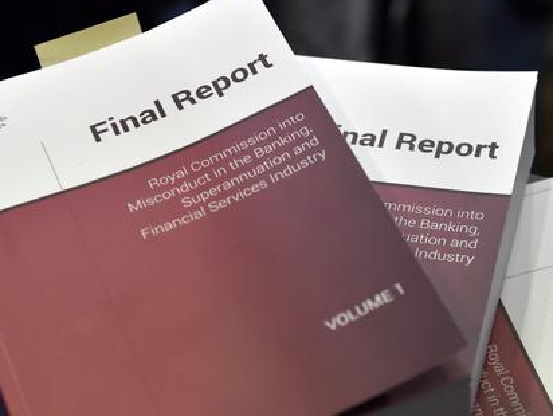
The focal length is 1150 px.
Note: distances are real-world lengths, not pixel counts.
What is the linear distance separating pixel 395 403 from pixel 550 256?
21cm

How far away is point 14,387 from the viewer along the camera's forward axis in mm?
562

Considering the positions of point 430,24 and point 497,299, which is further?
point 430,24

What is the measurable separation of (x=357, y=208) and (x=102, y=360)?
0.51 ft

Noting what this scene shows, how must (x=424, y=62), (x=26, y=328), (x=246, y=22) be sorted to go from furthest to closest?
(x=424, y=62), (x=246, y=22), (x=26, y=328)

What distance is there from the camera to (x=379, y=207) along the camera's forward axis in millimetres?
610

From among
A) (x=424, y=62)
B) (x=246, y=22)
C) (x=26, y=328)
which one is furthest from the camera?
(x=424, y=62)

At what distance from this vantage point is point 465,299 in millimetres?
607

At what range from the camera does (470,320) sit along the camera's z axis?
1.95ft

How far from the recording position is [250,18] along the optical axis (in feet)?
2.28

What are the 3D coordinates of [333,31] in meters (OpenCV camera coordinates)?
(0.08, -0.25, 1.64)

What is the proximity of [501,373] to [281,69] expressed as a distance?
0.22m

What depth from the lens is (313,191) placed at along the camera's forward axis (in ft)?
2.02

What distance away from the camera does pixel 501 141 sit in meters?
0.68

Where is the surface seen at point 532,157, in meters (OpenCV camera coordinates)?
(0.16, -0.03, 0.73)

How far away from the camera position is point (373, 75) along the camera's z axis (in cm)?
74

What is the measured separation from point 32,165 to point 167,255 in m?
0.10

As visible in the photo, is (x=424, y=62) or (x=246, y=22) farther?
(x=424, y=62)

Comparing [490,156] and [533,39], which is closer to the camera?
[490,156]

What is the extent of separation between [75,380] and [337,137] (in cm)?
20

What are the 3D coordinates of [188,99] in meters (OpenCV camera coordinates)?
(-0.05, -0.06, 0.66)

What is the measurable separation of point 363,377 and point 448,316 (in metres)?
0.05

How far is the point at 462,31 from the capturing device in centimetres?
172
